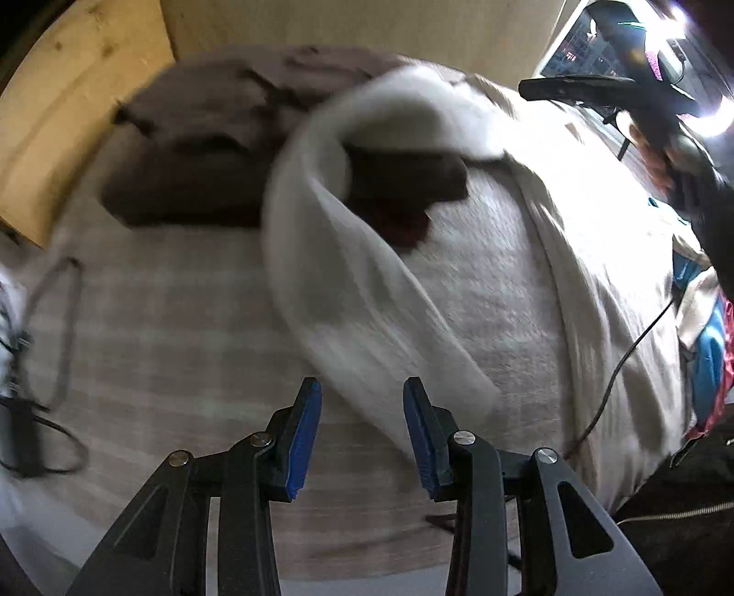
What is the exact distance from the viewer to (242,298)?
0.168m

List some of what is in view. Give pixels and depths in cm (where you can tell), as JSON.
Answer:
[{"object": "cable", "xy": [620, 367]}, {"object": "white garment", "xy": [349, 257], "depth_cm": 14.6}, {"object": "wooden headboard", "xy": [69, 115]}, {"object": "bed", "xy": [184, 312], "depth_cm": 15.8}]

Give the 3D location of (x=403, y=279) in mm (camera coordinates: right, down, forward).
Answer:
(22, -15, 154)

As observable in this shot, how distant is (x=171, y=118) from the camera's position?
14.0cm

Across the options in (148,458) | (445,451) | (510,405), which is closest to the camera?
(445,451)

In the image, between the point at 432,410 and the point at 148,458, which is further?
the point at 148,458

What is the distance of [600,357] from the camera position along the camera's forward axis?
192 millimetres

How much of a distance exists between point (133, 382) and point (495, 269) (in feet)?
0.932

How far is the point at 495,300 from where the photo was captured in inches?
7.85

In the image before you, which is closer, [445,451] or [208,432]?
[445,451]

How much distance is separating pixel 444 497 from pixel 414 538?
0.126m

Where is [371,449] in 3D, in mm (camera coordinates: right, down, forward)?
(4, 86, 154)

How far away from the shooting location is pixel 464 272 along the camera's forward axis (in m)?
0.201

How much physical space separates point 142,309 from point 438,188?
0.707 feet

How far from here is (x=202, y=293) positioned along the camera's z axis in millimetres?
164

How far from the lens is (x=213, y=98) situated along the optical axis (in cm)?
15.1

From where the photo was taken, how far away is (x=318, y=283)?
14.8cm

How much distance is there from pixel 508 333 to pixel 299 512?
0.631ft
